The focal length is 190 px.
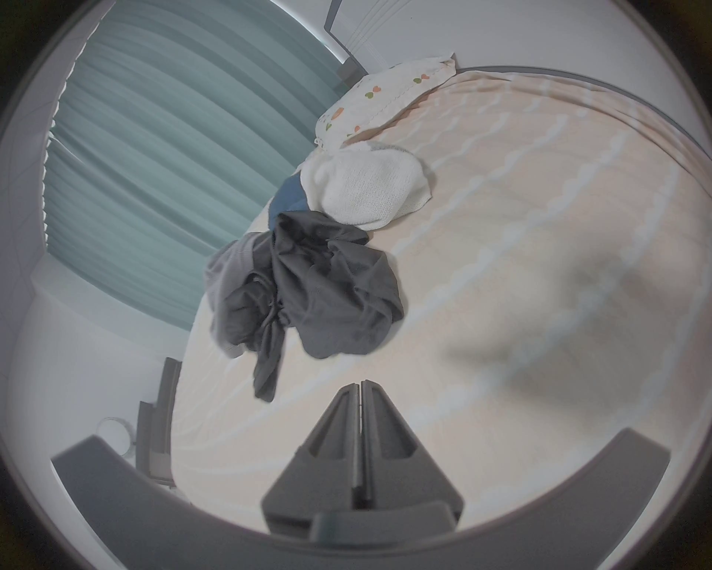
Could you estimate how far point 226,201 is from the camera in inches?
47.93

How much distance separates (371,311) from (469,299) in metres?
0.085

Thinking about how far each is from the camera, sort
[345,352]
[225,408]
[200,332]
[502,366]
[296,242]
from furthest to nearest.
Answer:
[200,332]
[225,408]
[296,242]
[345,352]
[502,366]

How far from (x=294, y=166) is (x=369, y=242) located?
1.290 m

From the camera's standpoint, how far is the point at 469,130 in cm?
21.0

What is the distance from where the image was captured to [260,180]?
46.81 inches

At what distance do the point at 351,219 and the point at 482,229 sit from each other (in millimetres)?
146

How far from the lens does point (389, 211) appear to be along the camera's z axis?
0.676 feet

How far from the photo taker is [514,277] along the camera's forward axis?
0.118 m

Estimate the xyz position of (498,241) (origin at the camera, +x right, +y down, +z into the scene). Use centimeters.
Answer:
(12.0, -3.7, 13.6)

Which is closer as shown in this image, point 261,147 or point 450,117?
point 450,117

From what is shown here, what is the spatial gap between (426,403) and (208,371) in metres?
0.675

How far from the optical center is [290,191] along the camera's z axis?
28.6 centimetres

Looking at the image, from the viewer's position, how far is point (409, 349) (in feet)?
0.500

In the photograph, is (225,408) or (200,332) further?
(200,332)

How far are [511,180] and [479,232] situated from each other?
74mm

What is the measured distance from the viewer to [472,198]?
169 millimetres

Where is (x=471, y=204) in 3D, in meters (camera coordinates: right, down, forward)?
(0.119, -0.082, 0.168)

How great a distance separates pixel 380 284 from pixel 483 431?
14.1 centimetres

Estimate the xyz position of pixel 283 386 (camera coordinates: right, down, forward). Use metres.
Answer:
(-0.098, 0.139, 0.236)

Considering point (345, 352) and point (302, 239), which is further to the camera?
point (302, 239)

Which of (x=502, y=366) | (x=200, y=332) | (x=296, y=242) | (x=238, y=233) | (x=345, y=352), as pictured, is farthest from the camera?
(x=238, y=233)

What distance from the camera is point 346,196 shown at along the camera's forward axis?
208 mm
